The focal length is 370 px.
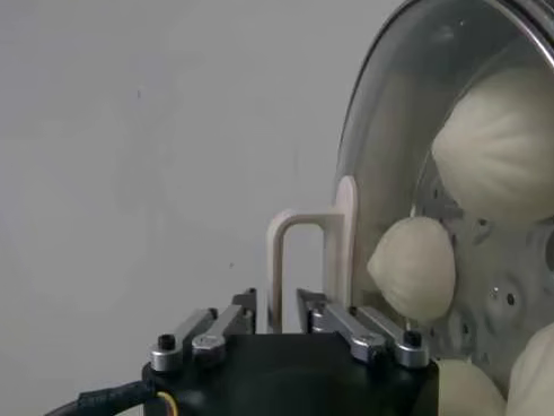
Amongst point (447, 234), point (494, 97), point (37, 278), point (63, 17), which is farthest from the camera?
point (37, 278)

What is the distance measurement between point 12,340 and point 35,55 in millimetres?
411

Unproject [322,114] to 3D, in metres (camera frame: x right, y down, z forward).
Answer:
(0.059, -0.123, 0.496)

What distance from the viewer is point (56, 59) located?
0.477 meters

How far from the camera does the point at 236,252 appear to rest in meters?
0.520

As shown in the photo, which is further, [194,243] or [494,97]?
[194,243]

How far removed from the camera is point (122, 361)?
21.16 inches

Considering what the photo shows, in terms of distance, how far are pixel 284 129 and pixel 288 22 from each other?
0.444 ft

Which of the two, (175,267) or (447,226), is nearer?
(447,226)

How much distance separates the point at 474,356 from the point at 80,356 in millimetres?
528

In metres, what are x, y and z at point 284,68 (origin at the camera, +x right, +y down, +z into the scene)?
(0.010, -0.182, 0.487)

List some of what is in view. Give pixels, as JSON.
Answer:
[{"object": "round glass lid", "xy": [412, 124]}]

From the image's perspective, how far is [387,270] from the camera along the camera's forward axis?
28.1cm

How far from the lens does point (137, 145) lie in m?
0.496

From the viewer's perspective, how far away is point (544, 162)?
165 mm

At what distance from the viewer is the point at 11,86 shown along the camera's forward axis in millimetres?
480

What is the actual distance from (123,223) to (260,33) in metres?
0.315

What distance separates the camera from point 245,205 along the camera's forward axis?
51.1 cm
